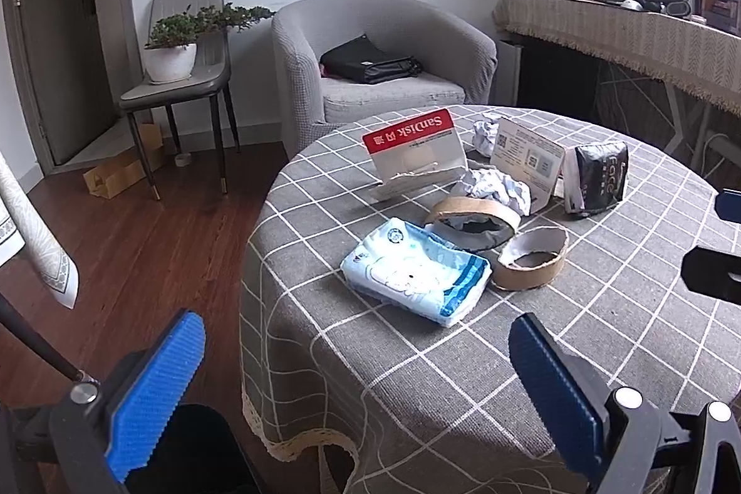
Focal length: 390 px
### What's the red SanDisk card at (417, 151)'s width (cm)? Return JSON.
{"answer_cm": 7.4}

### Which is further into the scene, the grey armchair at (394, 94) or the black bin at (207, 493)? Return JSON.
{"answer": "grey armchair"}

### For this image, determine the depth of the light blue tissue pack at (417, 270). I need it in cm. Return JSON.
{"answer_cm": 21.5}

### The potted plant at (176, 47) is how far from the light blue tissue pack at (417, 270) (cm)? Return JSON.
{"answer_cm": 136.0}

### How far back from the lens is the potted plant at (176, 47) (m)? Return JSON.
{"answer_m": 1.217}

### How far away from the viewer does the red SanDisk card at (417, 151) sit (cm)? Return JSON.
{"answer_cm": 30.8}

